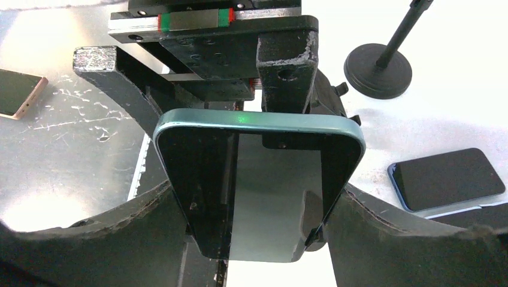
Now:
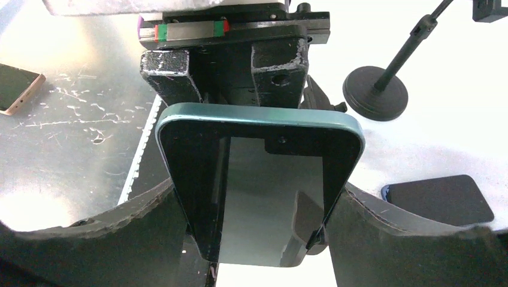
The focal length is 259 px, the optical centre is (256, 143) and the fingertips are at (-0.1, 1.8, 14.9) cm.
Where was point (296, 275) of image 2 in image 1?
[298, 270]
